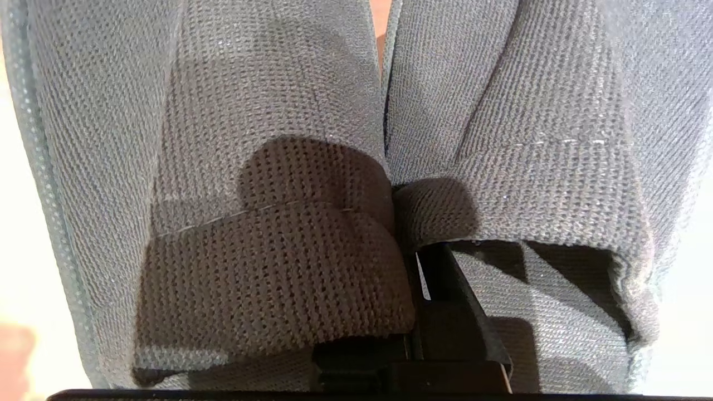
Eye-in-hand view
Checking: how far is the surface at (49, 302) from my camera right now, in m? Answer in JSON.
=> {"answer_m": 0.46}
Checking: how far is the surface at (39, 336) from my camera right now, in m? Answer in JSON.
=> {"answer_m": 0.47}
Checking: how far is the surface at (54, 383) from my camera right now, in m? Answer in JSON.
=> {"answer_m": 0.46}
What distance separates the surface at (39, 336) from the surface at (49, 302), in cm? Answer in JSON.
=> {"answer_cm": 5}
